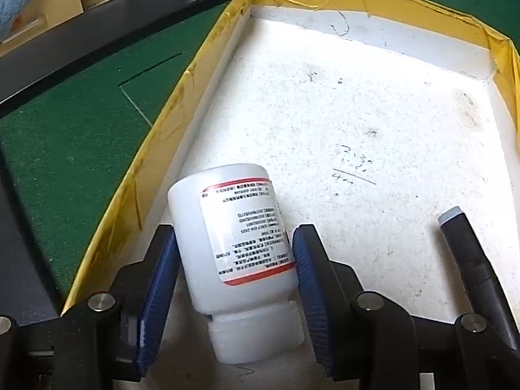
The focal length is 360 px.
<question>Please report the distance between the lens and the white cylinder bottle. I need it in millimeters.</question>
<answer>About 100 millimeters.</answer>
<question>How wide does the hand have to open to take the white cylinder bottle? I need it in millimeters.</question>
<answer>About 32 millimeters.</answer>
